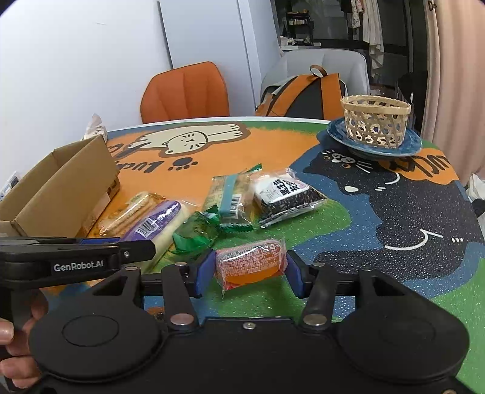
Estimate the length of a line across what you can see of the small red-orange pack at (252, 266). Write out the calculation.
Actual size ≈ 2.6 cm
Edge pixels: (246, 243), (256, 282)
Apparent size = √((256 − 246)² + (282 − 243)²) = 40 px
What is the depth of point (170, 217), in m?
0.22
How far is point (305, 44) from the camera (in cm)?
223.5
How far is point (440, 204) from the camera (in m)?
0.20
